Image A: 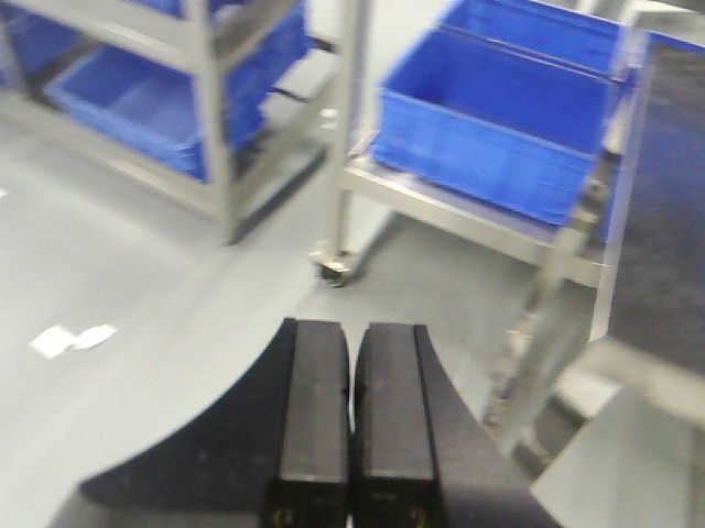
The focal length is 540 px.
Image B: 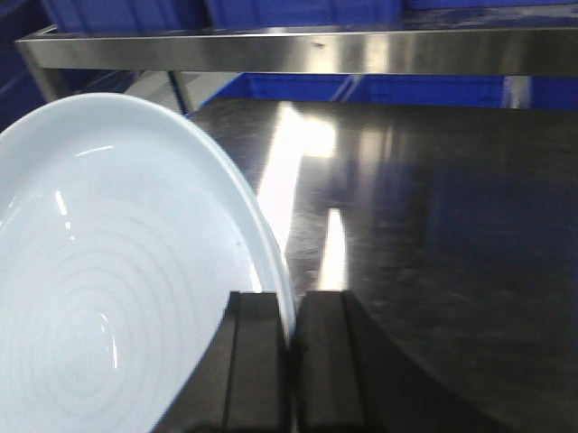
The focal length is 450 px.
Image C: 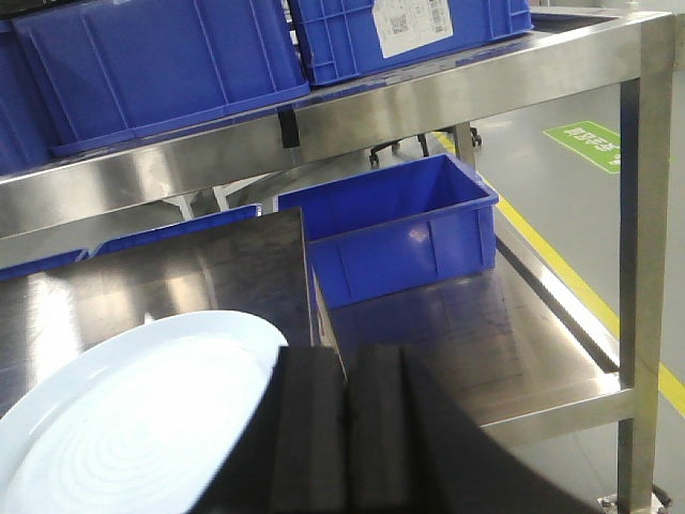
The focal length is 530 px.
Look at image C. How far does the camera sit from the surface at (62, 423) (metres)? Close to 0.33 metres.
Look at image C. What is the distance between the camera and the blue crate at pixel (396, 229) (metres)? Close to 1.09 metres.
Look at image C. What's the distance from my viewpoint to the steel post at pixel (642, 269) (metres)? Close to 0.68 metres.
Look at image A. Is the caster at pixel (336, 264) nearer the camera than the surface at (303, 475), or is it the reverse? It looks like the surface at (303, 475) is nearer.
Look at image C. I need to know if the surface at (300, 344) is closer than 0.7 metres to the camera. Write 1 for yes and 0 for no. 1
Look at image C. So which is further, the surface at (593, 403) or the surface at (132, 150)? My answer is the surface at (593, 403).
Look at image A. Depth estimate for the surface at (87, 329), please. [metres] Somewhere near 1.19 metres.
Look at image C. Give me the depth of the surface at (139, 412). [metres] Roughly 0.33 metres.
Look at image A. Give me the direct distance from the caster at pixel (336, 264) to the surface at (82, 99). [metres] Approximately 0.77 metres.
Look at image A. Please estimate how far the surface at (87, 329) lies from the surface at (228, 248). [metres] Approximately 0.36 metres.
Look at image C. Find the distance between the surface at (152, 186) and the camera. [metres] Estimated at 0.58 metres.
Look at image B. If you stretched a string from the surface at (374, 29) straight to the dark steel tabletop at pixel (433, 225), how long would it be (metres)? Close to 0.31 metres.
